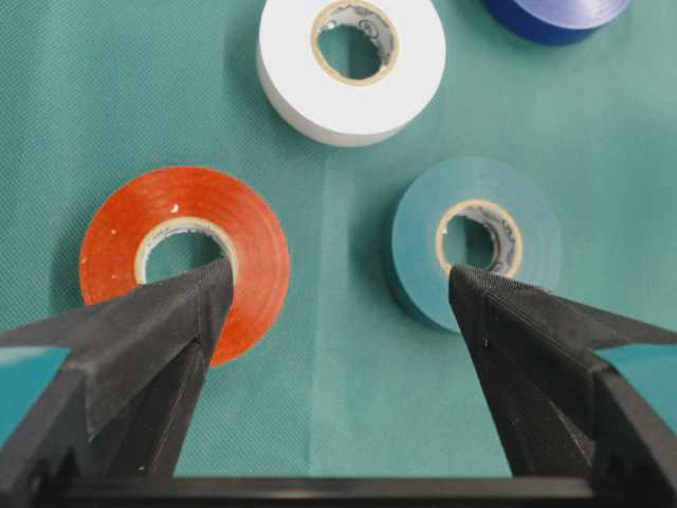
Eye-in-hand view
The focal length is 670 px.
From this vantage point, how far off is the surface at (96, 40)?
26.6 cm
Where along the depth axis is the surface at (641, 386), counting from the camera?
9.0 cm
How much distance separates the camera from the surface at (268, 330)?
26.5 cm
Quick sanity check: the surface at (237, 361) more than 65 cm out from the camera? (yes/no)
no
